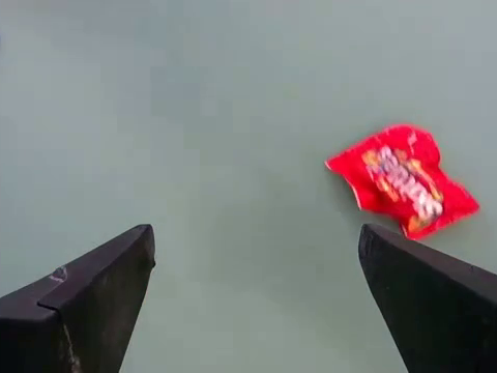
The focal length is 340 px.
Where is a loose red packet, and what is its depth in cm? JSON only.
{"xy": [404, 194], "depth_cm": 22.3}
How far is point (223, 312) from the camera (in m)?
0.250
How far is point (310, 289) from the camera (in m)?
0.243
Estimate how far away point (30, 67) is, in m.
0.304
